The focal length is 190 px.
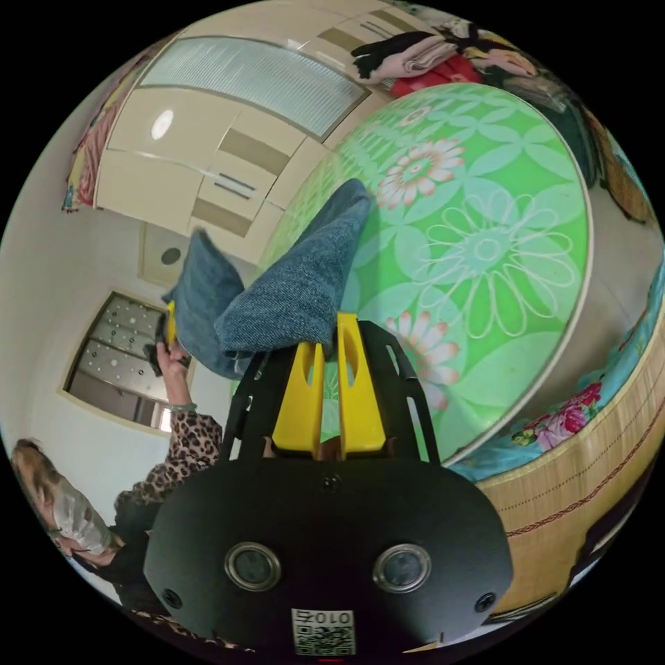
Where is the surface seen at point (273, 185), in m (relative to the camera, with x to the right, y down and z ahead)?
(-0.413, -1.056, 1.050)

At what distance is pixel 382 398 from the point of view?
74mm

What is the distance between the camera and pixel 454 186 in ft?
0.445

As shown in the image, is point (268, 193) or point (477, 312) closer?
point (477, 312)

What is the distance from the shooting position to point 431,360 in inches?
4.96

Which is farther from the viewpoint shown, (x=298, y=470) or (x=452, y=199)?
(x=452, y=199)

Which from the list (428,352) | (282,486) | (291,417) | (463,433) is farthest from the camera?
(428,352)

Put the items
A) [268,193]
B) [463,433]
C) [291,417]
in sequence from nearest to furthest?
[291,417] < [463,433] < [268,193]

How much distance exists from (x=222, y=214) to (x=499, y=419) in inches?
67.26

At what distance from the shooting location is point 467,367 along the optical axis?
0.104m

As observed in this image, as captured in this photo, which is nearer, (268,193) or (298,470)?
(298,470)

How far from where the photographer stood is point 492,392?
8.8cm

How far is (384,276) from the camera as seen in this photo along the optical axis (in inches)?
7.38

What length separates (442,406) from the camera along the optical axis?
110 mm

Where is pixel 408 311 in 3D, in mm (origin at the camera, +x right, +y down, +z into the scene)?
(62, -23, 154)

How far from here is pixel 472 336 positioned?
10.6 centimetres

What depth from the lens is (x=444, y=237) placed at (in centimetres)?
13.8

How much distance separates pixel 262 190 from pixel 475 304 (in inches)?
59.55

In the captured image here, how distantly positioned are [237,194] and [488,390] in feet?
5.301

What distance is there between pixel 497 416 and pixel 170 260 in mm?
3080

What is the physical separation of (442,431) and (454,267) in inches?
4.69

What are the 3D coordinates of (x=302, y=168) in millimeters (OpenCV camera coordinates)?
(-210, -1134, 987)

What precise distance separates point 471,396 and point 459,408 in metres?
0.010
